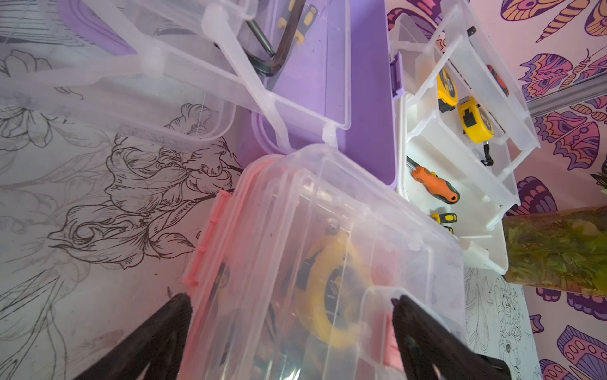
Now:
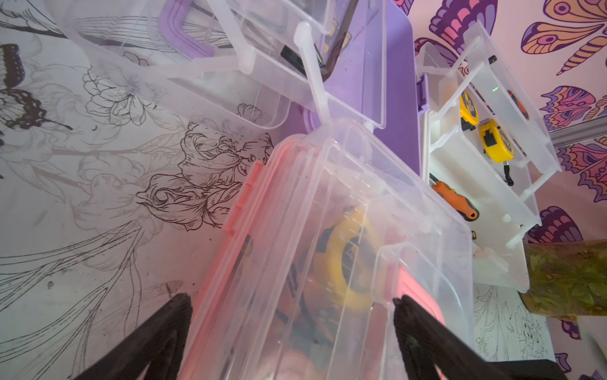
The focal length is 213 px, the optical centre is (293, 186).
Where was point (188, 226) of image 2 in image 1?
[125, 263]
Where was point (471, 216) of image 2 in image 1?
[452, 199]
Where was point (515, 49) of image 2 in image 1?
[495, 16]
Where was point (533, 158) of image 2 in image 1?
[512, 136]
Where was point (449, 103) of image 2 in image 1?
[426, 84]
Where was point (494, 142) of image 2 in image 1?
[474, 121]
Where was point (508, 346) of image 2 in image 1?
[487, 319]
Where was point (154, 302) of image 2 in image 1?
[86, 363]
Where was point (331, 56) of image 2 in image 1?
[284, 39]
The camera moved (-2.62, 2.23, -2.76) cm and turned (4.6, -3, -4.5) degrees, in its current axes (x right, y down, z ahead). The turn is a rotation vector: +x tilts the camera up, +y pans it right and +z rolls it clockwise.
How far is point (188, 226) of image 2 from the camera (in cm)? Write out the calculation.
Same point in image 1: (125, 263)
Lens distortion: small
Corrected for the turn = (125, 263) rotated by (-4.6, 3, 4.5) degrees = (132, 266)
Shift in x = 132 − 188 = -56 px
Pixels from centre = 132 − 293 = -161 px
Depth = (focal length × move right − pixels from centre × move ahead) / shift = (213 × (-2.62) − (-161) × (-2.76)) / (-56) = (-558.06 − 444.36) / (-56) = -1002.42 / (-56) = 17.9 cm
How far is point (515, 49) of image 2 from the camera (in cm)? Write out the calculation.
Same point in image 1: (495, 16)
Lens distortion: small, but non-square pixels can throw off triangulation
Depth by eye ≈ 40.8 cm
